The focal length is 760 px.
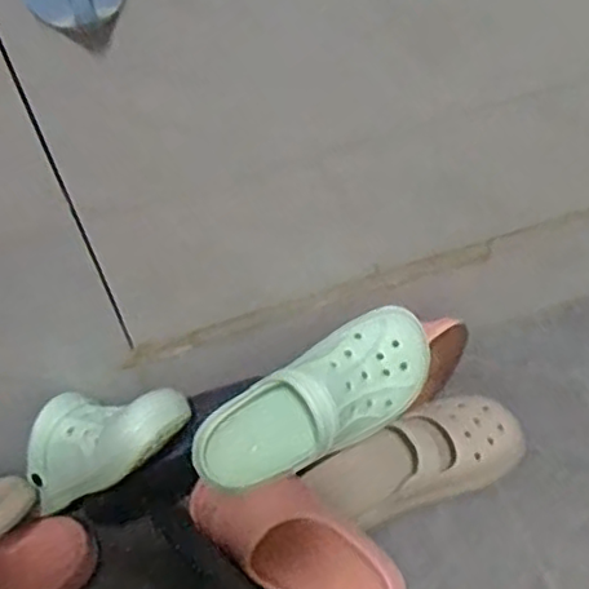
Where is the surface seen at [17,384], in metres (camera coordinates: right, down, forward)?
(-0.269, 0.087, 0.747)

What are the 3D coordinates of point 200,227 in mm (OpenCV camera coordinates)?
(-83, -59, 677)

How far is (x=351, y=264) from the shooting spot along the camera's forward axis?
2.518 feet

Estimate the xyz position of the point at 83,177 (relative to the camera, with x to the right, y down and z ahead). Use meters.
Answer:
(-0.164, -0.091, 0.594)

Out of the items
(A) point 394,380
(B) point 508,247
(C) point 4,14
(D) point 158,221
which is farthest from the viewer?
(B) point 508,247

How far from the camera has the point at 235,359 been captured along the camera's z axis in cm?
80.4

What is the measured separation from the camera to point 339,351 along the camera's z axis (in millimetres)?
727

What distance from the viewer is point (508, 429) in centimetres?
78.9

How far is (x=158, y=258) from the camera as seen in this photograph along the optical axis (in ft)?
2.258

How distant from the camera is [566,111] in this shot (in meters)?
0.697

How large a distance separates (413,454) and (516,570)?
0.154 m

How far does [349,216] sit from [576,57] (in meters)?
0.245

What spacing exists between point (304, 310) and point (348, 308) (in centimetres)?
5.0

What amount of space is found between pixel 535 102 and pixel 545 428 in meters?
0.371

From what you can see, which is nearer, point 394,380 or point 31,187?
point 31,187

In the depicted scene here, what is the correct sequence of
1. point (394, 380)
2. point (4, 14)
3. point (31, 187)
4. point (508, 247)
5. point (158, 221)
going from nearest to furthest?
point (4, 14) → point (31, 187) → point (158, 221) → point (394, 380) → point (508, 247)

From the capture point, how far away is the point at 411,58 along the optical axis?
624 millimetres

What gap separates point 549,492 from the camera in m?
0.797

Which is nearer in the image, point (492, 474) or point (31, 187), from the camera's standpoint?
point (31, 187)

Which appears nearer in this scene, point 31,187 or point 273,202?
point 31,187

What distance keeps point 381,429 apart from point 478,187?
0.264 m

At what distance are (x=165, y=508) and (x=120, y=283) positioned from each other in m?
0.256

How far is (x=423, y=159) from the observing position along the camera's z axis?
69.3cm
